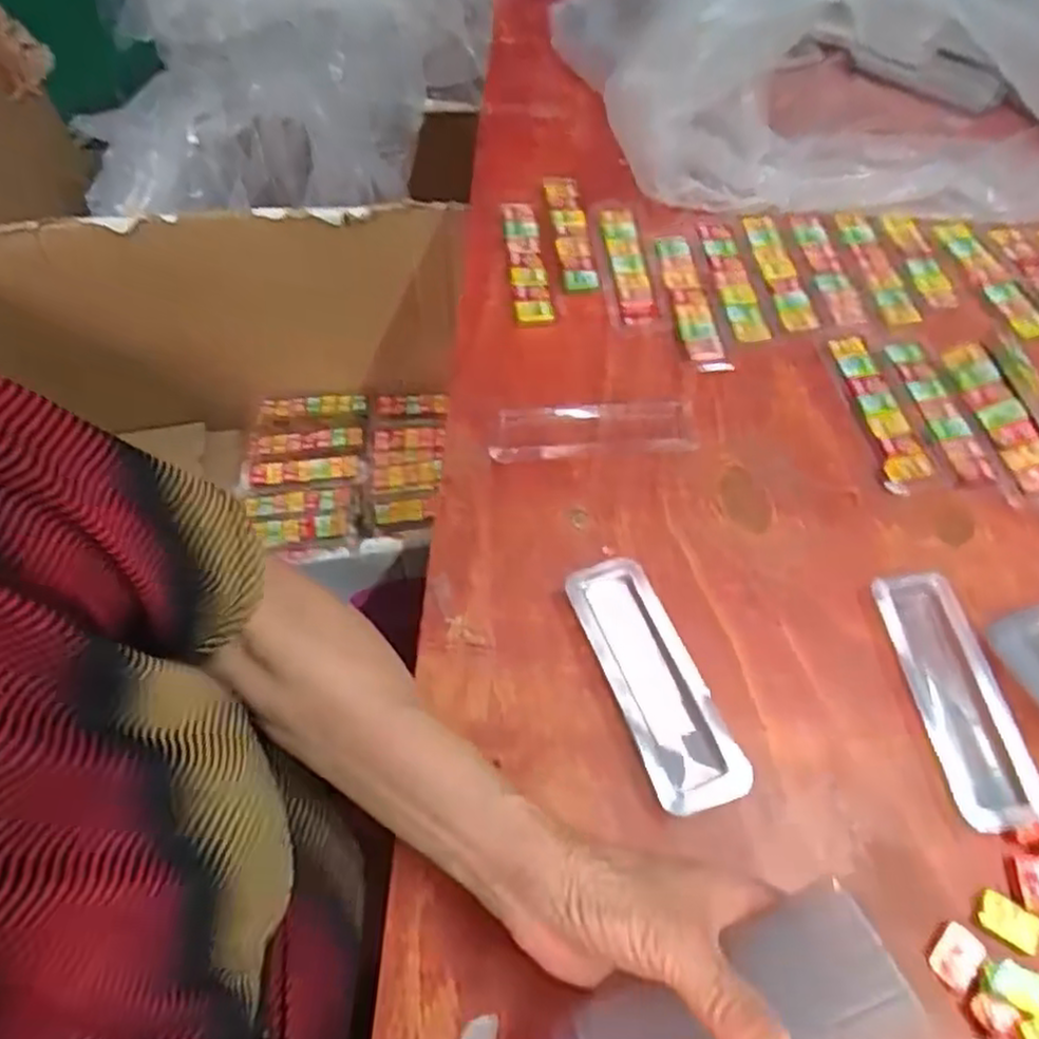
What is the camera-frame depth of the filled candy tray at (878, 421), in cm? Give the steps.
Edges: (842, 337), (907, 494)
True size across the view: about 11.4 cm
Size in the image = sqrt((907 - 842)^2 + (494 - 337)^2) = 170 px
Focal length: about 770 px
Distance = focal length * true size / size in the image = 770 * 11.4 / 170 = 51.6 cm
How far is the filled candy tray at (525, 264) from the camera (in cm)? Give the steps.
Edges: (514, 204), (537, 325)
True size across the view: about 9.3 cm
Size in the image = sqrt((537 - 514)^2 + (325 - 204)^2) = 123 px
Distance = focal length * true size / size in the image = 770 * 9.3 / 123 = 58.2 cm
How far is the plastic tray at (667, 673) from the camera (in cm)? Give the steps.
Edges: (595, 564), (717, 807)
True size across the view: about 14.8 cm
Size in the image = sqrt((717 - 595)^2 + (807 - 564)^2) = 272 px
Distance = focal length * true size / size in the image = 770 * 14.8 / 272 = 41.9 cm
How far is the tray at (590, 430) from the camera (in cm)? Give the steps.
Edges: (488, 440), (691, 420)
True size across the view: about 13.4 cm
Size in the image = sqrt((691 - 488)^2 + (440 - 420)^2) = 204 px
Distance = focal length * true size / size in the image = 770 * 13.4 / 204 = 50.6 cm
